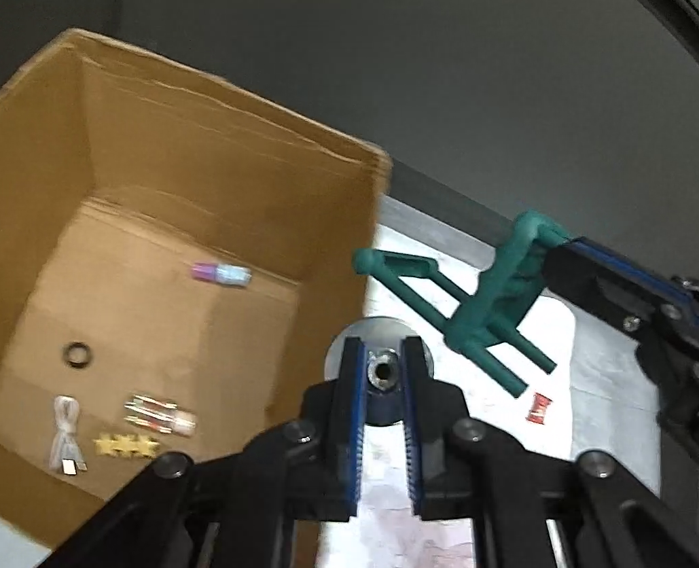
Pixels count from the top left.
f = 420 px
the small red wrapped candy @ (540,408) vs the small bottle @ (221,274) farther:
The small red wrapped candy.
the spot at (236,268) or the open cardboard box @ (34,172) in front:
The open cardboard box @ (34,172).
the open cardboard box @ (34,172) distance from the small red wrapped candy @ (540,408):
613 mm.
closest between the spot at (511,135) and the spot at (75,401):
The spot at (75,401).
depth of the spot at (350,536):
353 mm.
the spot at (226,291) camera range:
394 mm.
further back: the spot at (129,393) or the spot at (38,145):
The spot at (129,393).
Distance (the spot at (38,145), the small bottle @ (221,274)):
211 mm.
